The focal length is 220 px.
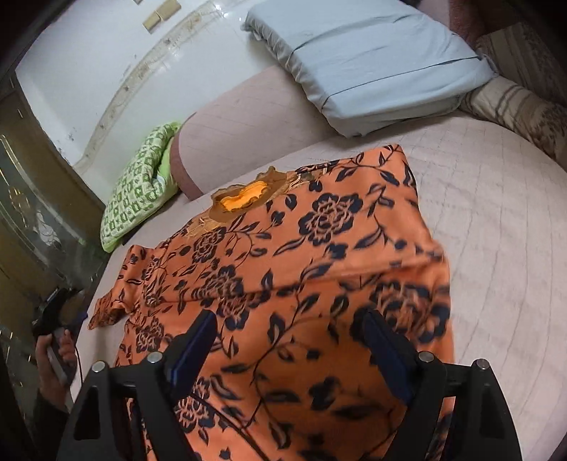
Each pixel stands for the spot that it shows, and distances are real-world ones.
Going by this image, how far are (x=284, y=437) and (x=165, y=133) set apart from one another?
92.2cm

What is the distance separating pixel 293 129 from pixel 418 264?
0.394 metres

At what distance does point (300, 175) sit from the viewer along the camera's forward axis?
0.316 meters

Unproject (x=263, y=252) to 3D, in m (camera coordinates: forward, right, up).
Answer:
(0.237, -0.021, -0.024)

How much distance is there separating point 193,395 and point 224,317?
0.087 meters

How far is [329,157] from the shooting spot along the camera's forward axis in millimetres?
356

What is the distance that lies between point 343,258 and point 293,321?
65 mm

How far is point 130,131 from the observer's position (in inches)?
31.42

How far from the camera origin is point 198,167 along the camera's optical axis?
55.5 cm

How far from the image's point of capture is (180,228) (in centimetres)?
44.6

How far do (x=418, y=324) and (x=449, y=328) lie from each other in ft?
0.074

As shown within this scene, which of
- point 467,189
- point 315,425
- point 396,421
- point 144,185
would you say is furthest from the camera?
point 144,185

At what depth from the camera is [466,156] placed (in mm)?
191

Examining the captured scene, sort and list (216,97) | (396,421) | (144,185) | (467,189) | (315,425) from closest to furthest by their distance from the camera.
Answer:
(396,421) → (315,425) → (467,189) → (144,185) → (216,97)

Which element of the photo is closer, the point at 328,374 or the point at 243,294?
the point at 328,374

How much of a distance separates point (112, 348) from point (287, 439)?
408 mm

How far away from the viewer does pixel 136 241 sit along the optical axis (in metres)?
0.635

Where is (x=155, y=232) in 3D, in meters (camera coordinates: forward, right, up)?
(0.569, -0.371, 0.000)

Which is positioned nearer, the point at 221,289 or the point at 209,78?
the point at 221,289

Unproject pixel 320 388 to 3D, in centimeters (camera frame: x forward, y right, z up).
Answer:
(11.6, 2.4, -10.2)

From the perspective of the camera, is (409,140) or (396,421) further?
(409,140)

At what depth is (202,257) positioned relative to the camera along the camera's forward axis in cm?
29.5

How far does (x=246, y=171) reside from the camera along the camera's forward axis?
524 millimetres
